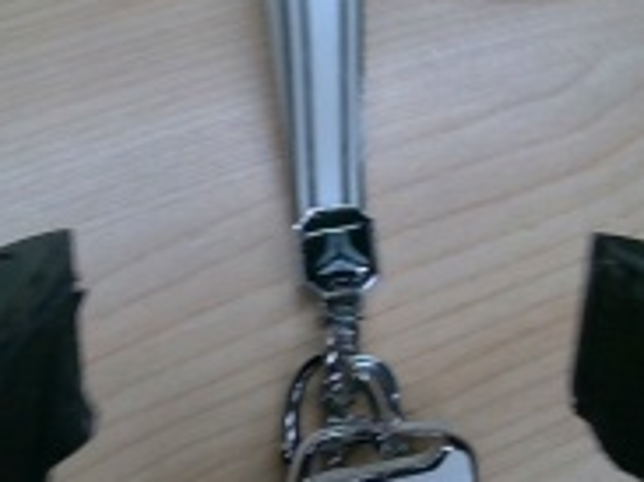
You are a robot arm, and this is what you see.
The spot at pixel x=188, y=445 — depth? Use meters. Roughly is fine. 0.15 m, roughly.
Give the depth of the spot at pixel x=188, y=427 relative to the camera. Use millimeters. Somewhere near 154 mm.
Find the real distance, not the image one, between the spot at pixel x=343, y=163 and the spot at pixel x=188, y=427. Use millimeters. It's about 63 mm.
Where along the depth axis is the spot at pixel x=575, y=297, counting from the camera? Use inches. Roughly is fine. 7 in.
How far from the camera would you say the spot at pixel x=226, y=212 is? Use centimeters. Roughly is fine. Estimated at 16 cm.
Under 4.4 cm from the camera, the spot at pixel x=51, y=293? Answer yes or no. No.
